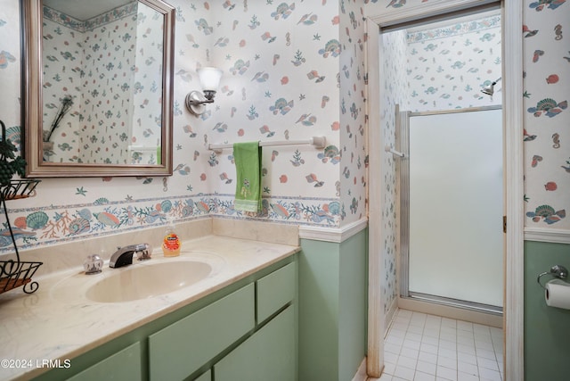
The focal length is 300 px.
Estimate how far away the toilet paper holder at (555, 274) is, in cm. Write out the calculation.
Endpoints: (536, 281), (568, 271)
Actual size ≈ 15.7 cm
Apparent size = √((568 - 536)² + (281 - 271)²) = 34 px
Depth = focal length × actual size / apparent size = 300 × 15.7 / 34 = 138.5 cm
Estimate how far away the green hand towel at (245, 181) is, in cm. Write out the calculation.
Endpoints: (247, 142), (247, 211)
Actual size ≈ 37.1 cm
Apparent size = 211 - 142 = 69 px
Depth = focal length × actual size / apparent size = 300 × 37.1 / 69 = 161.3 cm
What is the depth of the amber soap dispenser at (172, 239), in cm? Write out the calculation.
Endpoints: (171, 217), (171, 256)
Actual size ≈ 17.9 cm
Apparent size = 256 - 217 = 39 px
Depth = focal length × actual size / apparent size = 300 × 17.9 / 39 = 137.7 cm
